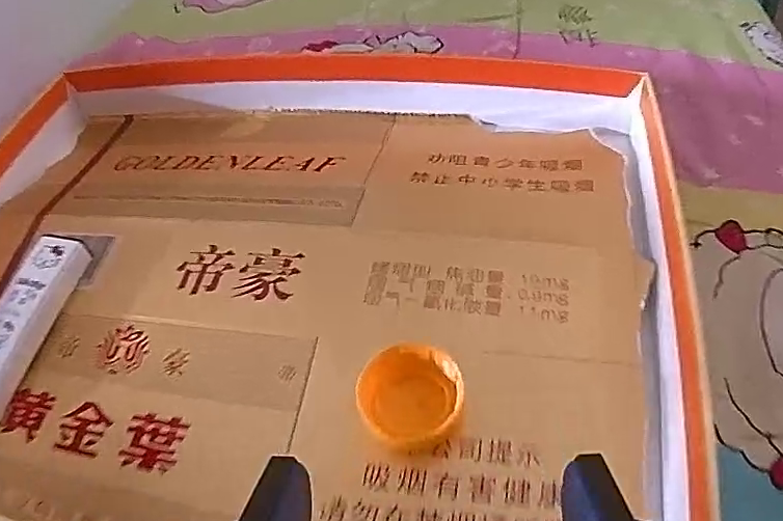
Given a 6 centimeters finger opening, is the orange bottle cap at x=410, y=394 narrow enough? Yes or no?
Yes.
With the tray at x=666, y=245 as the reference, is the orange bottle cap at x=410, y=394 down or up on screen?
Down.
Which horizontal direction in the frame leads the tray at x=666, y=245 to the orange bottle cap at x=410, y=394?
Left.
